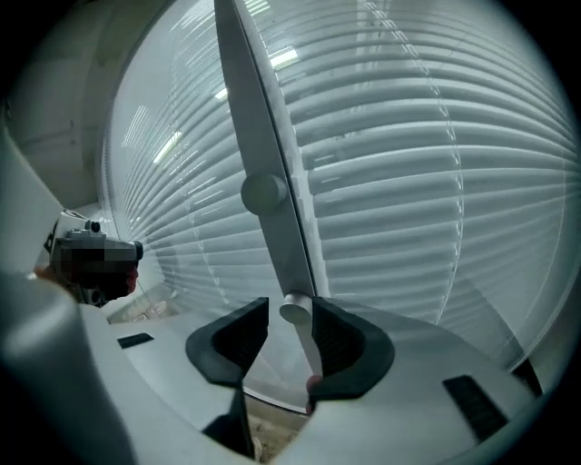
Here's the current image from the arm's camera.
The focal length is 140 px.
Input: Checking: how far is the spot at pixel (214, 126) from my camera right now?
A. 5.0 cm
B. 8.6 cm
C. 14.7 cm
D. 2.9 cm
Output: C
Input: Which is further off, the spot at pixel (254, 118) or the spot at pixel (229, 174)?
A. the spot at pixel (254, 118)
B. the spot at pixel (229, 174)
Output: B
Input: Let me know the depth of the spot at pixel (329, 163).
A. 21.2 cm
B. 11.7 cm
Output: B
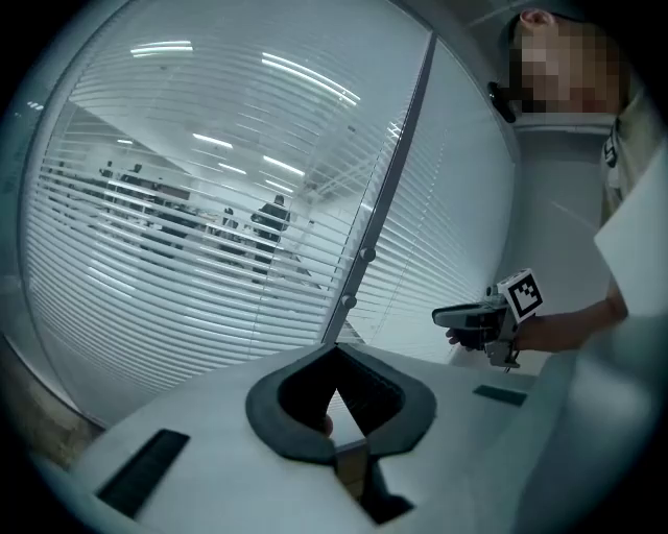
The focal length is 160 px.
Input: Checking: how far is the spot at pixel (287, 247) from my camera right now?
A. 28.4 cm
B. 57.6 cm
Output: A
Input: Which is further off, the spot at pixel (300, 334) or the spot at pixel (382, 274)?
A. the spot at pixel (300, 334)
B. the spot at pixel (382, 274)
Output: B
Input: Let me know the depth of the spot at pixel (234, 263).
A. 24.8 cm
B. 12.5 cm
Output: A
